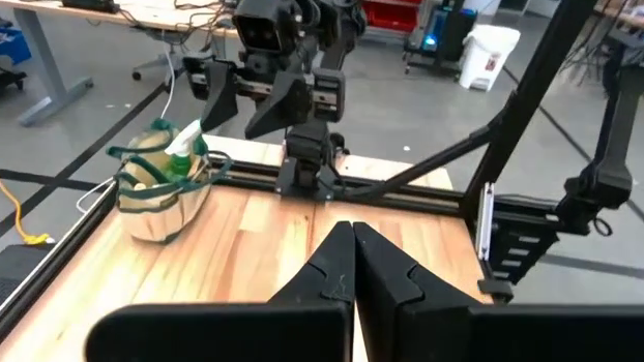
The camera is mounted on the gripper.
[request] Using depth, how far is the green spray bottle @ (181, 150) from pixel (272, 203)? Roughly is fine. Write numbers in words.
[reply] Two hundred sixteen millimetres
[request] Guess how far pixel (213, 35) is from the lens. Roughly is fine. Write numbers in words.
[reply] One thousand seven hundred sixty-six millimetres
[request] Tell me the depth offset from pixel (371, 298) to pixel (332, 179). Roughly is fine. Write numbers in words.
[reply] Six hundred seventy-one millimetres
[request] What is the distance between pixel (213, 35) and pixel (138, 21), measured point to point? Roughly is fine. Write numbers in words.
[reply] Three hundred eighty-six millimetres
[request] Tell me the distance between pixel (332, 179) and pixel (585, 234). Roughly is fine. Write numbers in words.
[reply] Five hundred eighty-four millimetres
